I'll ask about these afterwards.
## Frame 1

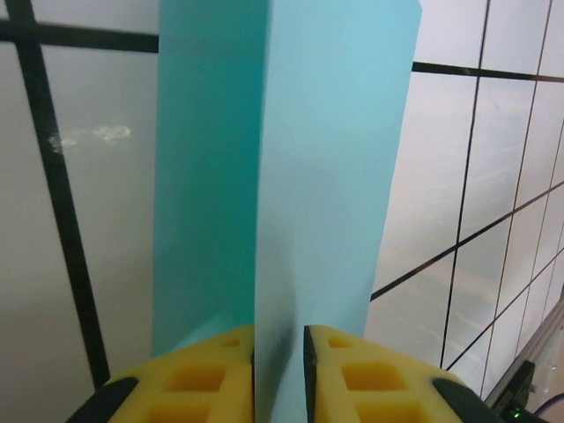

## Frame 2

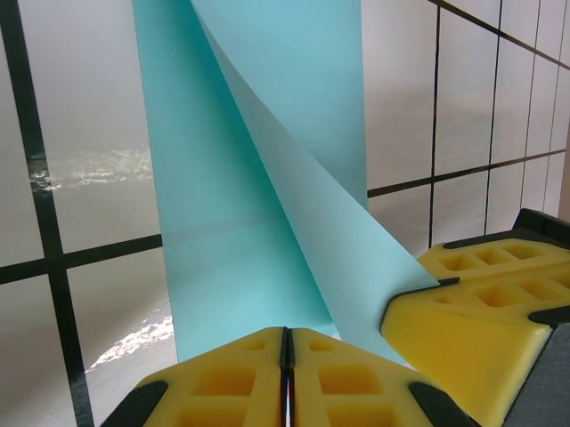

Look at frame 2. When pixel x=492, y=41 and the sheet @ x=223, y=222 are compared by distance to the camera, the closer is the sheet @ x=223, y=222.
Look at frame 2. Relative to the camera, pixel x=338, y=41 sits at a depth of 0.145m.
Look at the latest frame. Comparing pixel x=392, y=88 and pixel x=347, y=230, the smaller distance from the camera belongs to pixel x=347, y=230.
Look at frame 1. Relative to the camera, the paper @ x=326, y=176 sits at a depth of 0.103m.
